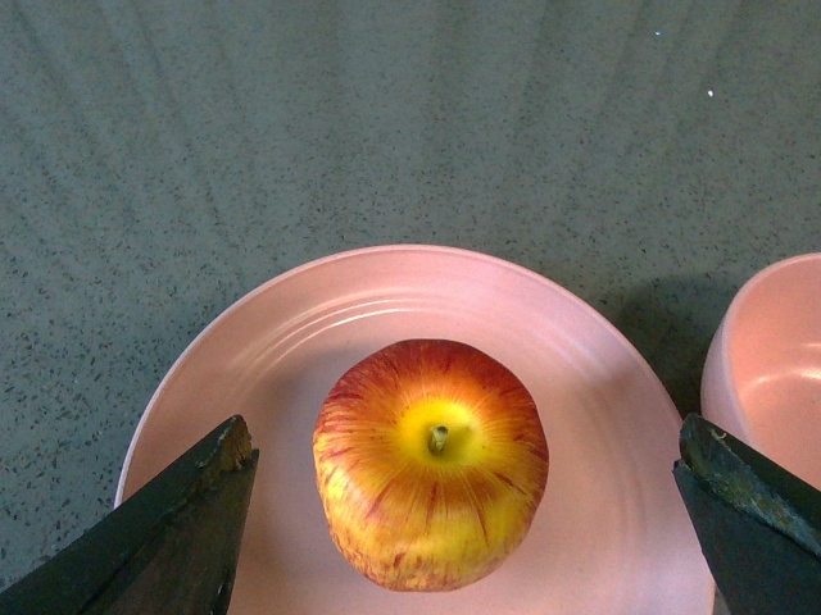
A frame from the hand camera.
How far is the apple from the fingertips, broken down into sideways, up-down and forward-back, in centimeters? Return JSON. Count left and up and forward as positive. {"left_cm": 0.3, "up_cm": -2.9, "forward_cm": 2.3}
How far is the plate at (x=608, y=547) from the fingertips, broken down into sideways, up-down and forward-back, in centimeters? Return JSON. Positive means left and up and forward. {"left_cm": -6.1, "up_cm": -9.1, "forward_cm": 3.6}
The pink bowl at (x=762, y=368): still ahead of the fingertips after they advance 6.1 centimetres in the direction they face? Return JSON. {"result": true}
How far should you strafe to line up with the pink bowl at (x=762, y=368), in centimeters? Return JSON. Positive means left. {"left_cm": -14.4}
